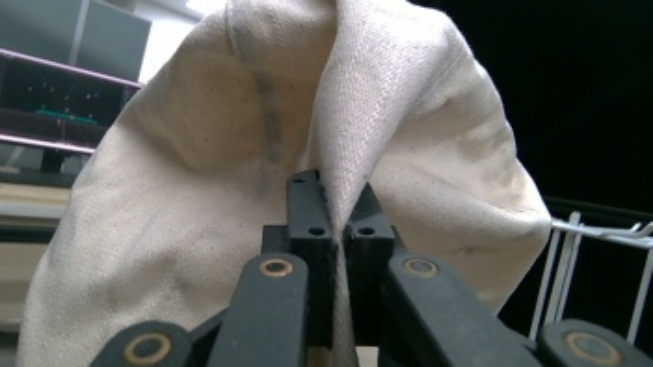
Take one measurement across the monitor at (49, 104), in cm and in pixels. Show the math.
True size ≈ 34.1 cm
Endpoints: (39, 147), (60, 64)
Size in the image = sqrt((60 - 39)^2 + (147 - 64)^2) = 86 px
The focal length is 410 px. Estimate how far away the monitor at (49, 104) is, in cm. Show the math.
Depth = focal length * true size / size in the image = 410 * 34.1 / 86 = 162.6 cm
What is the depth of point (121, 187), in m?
0.154
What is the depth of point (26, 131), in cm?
157.2
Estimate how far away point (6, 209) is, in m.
1.240
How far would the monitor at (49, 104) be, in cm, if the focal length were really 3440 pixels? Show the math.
Depth = focal length * true size / size in the image = 3440 * 34.1 / 86 = 1364.0 cm
